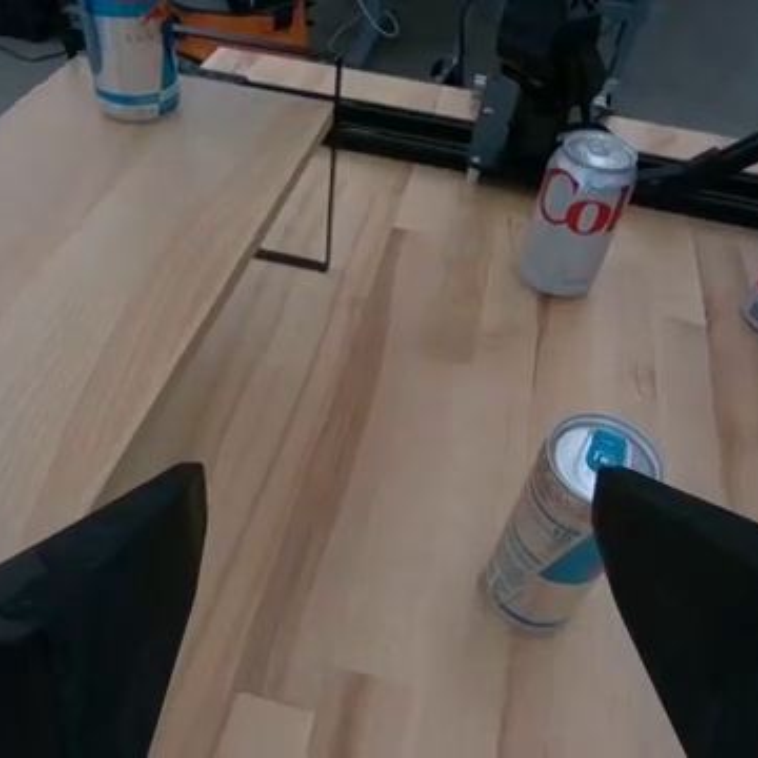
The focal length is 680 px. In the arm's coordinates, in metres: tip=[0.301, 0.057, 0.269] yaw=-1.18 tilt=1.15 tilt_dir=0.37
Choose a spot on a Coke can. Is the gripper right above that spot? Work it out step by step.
Coke can: at (592, 165)
Going straight down, the gripper lands: below the image
Offset right in the image ≈ 0.166 m
Offset up in the image ≈ 0.397 m
Image right, in the arm's axes = (cos(yaw), sin(yaw)) = (cos(-1.18), sin(-1.18)) = (0.381, -0.925)
Image up, in the arm's axes = (-sin(yaw), cos(yaw)) = (0.925, 0.381)
Move = offset right * image right + offset up * image up = 0.166 * (0.381, -0.925) + 0.397 * (0.925, 0.381) = (0.430, -0.002) m
Target = tip + move = (0.301, 0.057) + (0.430, -0.002) = (0.731, 0.055) m
Distance to move = sqrt(0.430^2 + (-0.002)^2) = 0.430 m
Lined up (within 0.02 m)? 0.430 >= 0.02, so no
